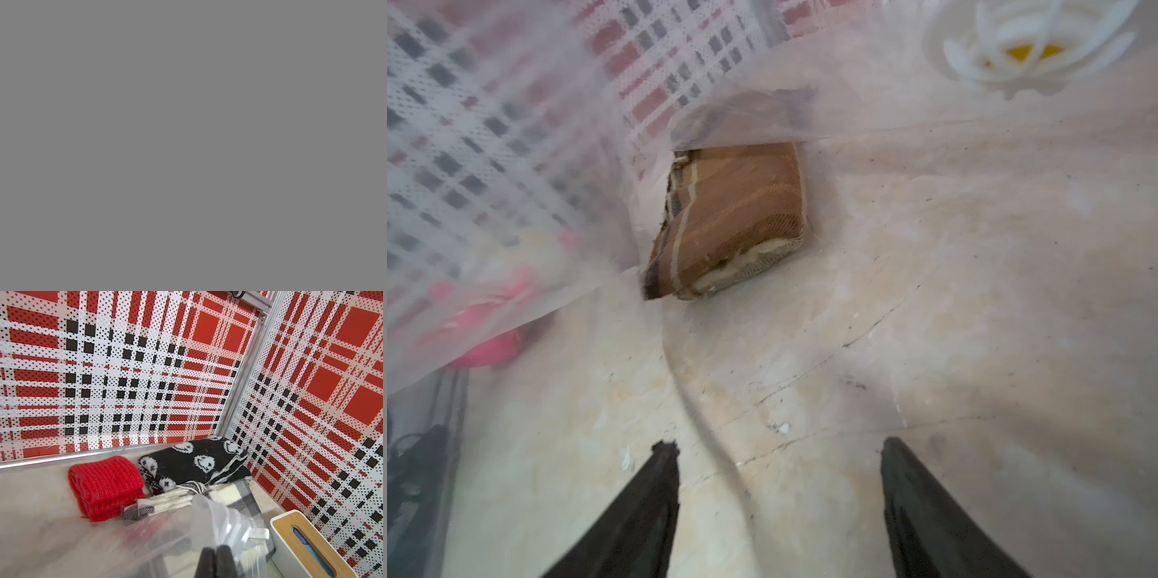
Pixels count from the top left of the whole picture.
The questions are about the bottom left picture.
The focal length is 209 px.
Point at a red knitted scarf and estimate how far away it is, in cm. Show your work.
Location: (105, 486)
Opposite edges: (98, 461), (118, 515)
Apparent span = sqrt((118 - 98)^2 + (515 - 461)^2) = 58 px
Physical span ≈ 11.9 cm
Depth = focal length * physical span / apparent span = 209 * 11.9 / 58 = 42.9 cm
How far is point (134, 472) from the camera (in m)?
0.451
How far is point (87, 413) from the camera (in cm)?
52.0
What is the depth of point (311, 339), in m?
0.594
